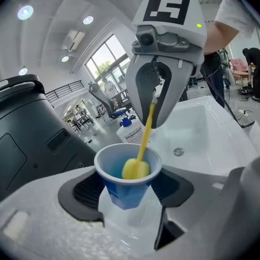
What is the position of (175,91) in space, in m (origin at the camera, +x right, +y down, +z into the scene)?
(0.056, -0.047, 0.081)

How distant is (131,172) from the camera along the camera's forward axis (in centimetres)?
8.5

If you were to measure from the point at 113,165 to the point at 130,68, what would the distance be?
0.15 m

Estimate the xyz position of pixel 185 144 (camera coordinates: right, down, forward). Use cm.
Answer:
(32.2, 8.6, 39.1)

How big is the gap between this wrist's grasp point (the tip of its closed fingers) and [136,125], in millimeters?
143

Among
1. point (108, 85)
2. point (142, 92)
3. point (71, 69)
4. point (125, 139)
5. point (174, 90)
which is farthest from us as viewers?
point (71, 69)

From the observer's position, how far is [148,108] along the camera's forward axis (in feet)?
0.35

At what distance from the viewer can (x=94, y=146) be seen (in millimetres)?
1879

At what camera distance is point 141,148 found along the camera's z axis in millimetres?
117

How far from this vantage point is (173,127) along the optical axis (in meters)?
0.49

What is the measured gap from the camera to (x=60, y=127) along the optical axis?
0.942 ft

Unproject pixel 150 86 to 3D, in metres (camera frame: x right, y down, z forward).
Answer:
(0.037, -0.077, 0.124)

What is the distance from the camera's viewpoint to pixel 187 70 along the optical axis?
0.07 metres

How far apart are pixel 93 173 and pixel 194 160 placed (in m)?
0.43

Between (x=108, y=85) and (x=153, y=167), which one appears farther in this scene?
(x=108, y=85)

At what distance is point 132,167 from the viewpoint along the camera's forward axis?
0.281ft

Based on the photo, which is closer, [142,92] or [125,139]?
[142,92]

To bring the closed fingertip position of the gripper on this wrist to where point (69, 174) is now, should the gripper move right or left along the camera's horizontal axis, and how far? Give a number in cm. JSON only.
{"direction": "left", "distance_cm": 6.4}

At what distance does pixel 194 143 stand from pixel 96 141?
7.325 ft

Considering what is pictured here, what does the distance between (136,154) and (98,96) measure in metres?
1.42

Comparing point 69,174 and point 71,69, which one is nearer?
point 69,174

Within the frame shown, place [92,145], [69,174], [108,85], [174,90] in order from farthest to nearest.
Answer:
[108,85]
[92,145]
[174,90]
[69,174]

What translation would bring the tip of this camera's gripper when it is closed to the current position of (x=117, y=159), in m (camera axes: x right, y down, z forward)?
(-0.022, -0.002, 0.007)

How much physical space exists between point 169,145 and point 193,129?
0.19 metres

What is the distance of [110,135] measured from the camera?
1.93m

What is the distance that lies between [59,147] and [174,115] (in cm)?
64.9

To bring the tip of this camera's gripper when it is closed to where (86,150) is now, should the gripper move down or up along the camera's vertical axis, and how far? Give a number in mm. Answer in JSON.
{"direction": "down", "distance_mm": 69}
